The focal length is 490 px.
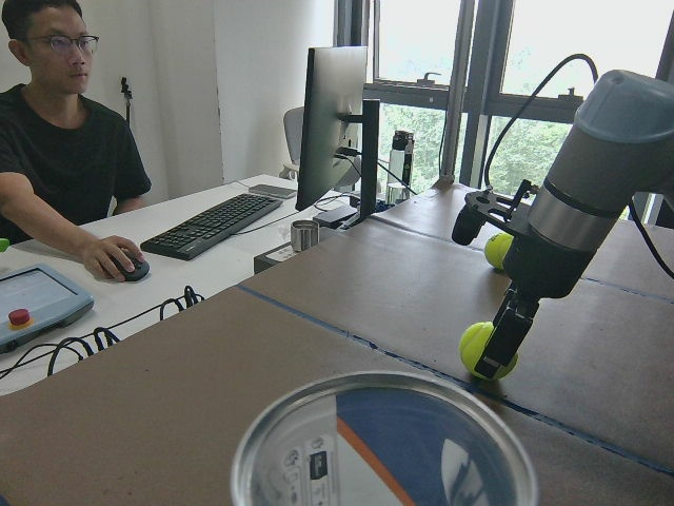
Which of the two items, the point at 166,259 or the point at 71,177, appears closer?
the point at 166,259

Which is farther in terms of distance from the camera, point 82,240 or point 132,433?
point 82,240

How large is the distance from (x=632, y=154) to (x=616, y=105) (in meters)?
0.04

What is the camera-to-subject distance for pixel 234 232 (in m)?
1.24

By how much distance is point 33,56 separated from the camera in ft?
3.60

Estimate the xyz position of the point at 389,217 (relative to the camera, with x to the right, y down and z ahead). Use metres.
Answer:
(0.117, -0.086, 1.107)

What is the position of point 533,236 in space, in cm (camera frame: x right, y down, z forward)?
(18.4, -1.8, 45.9)

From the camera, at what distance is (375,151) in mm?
1204

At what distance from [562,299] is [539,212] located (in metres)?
0.38

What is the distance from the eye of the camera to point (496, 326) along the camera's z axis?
532 millimetres

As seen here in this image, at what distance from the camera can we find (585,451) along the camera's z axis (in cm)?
48.8

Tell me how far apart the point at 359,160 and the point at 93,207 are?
0.73 meters

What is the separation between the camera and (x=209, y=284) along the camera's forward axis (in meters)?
0.99

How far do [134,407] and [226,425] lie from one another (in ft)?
0.35

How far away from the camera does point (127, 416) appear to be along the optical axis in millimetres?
513

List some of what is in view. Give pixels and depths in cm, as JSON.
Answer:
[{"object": "person", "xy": [64, 157], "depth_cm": 123.6}]

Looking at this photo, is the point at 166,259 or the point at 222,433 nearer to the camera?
the point at 222,433

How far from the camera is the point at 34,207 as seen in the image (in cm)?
109.0
